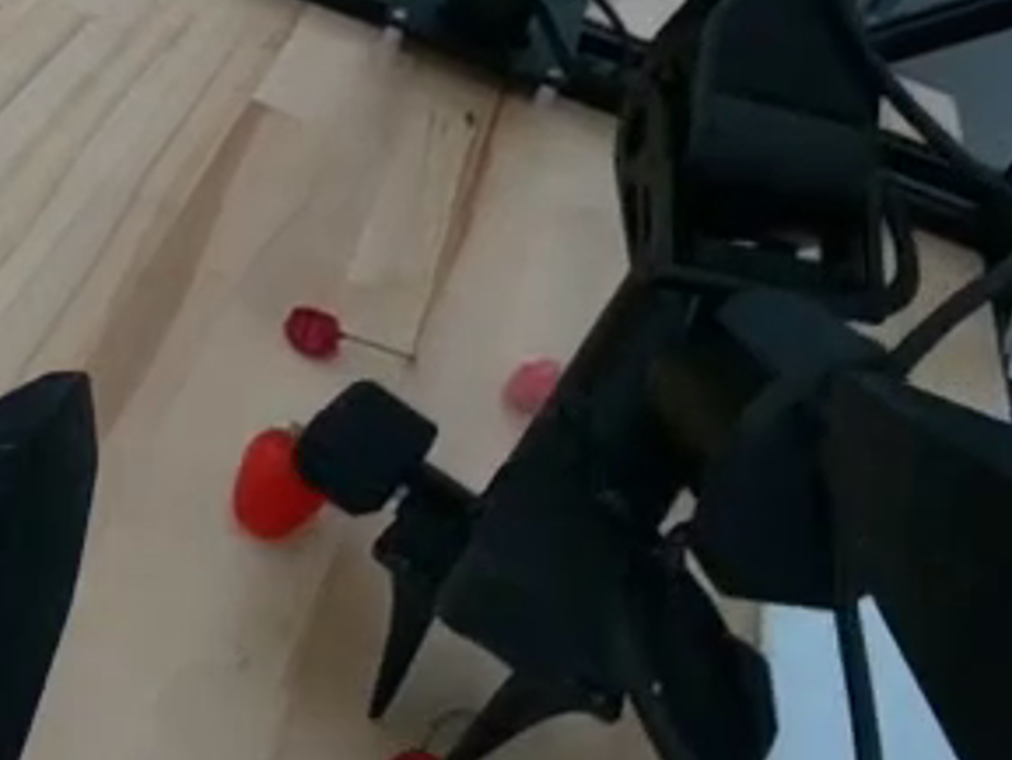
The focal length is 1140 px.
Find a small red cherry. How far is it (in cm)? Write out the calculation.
Location: (271, 502)
Endpoints: (249, 441), (290, 530)
Size in the image = sqrt((290 - 249)**2 + (530 - 441)**2) = 98 px
Actual size ~ 4.1 cm
Depth = focal length * actual size / size in the image = 1140 * 4.1 / 98 = 47.7 cm
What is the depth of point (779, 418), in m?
0.298
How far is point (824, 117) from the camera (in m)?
0.352
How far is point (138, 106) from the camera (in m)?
0.659
